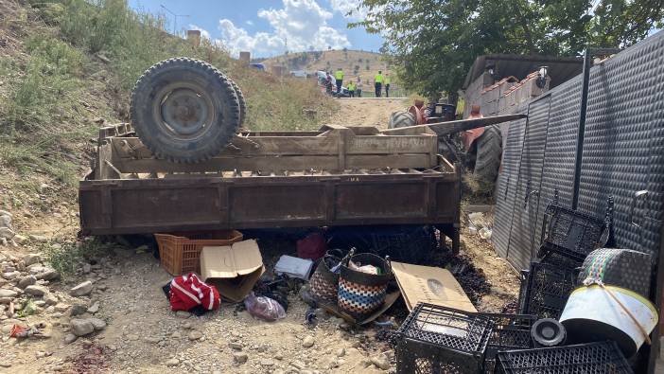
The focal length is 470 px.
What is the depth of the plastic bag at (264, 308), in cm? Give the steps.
Opposite edges: (243, 301), (285, 315)
Actual span: about 37.1 cm
Span in pixels = sqrt((285 - 243)^2 + (315 - 301)^2) = 44 px
Distance = focal length * actual span / span in pixels = 470 * 37.1 / 44 = 396.3 cm
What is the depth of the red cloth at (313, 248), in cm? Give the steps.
Opposite edges: (296, 246), (326, 246)
Actual span: about 31.8 cm
Span in pixels = 326 - 296 = 30 px
Distance = focal length * actual span / span in pixels = 470 * 31.8 / 30 = 498.2 cm
